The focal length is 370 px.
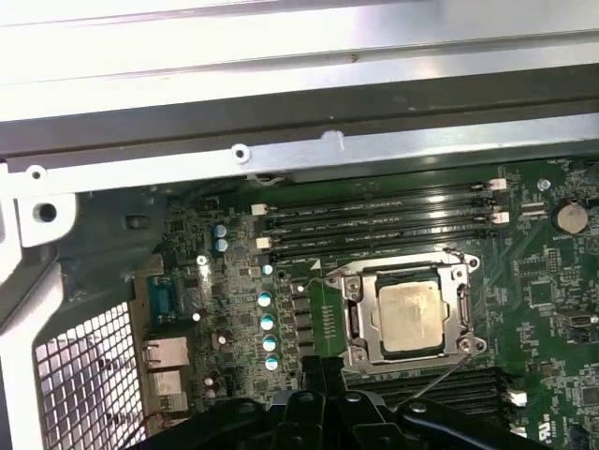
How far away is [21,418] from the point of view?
0.352 ft

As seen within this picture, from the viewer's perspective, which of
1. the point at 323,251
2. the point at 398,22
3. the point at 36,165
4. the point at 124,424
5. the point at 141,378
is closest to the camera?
the point at 36,165

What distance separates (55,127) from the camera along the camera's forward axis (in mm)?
88

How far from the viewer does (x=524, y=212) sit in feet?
0.799

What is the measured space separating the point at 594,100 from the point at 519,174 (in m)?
0.167

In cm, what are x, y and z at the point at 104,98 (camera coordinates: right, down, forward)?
(-13.5, -9.1, 25.7)

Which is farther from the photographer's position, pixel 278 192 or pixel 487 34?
pixel 487 34

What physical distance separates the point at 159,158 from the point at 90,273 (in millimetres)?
67

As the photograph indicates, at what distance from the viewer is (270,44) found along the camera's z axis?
0.260 metres

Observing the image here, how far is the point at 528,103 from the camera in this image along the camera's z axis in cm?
9.1

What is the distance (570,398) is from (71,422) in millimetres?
296

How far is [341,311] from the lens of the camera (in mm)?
243

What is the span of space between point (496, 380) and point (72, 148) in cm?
26.9

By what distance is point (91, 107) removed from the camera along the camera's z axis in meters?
0.257

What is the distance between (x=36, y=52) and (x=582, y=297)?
0.406 metres

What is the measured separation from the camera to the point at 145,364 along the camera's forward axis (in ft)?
0.694

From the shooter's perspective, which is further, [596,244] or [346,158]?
[596,244]

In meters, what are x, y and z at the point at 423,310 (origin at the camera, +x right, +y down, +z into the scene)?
(0.080, 0.052, 0.236)

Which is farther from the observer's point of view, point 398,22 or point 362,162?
point 398,22

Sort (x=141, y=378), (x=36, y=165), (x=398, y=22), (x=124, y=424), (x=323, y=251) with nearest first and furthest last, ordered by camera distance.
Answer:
1. (x=36, y=165)
2. (x=124, y=424)
3. (x=141, y=378)
4. (x=323, y=251)
5. (x=398, y=22)

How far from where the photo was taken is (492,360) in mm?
247

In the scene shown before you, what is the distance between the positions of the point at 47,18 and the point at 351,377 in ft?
1.040

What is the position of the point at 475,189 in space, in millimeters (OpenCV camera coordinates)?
(115, -25, 238)
